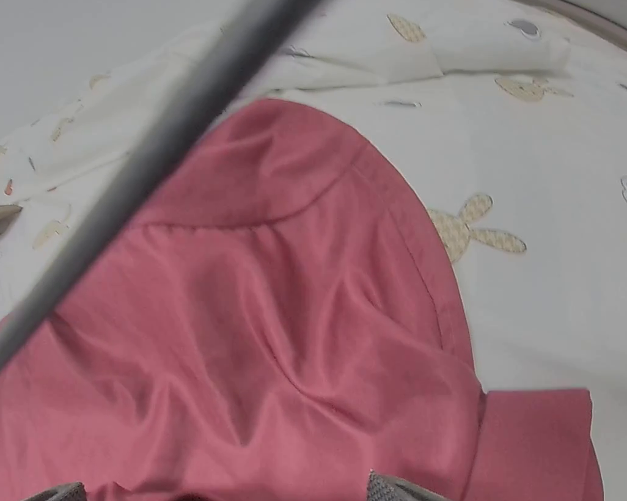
distance camera pixel (288,247)
Tell me briefly. Along the camera's viewing axis, pixel (288,247) is 172 millimetres out.
Pixel (280,76) from pixel (477,135), distance? Tell me briefly. Pixel (280,76) and pixel (477,135) are 239 millimetres apart.
For pixel (477,135) and pixel (280,76), which is farther from the camera? Tell me briefly. When pixel (477,135) and pixel (280,76) are compared by camera distance, the farther is pixel (280,76).
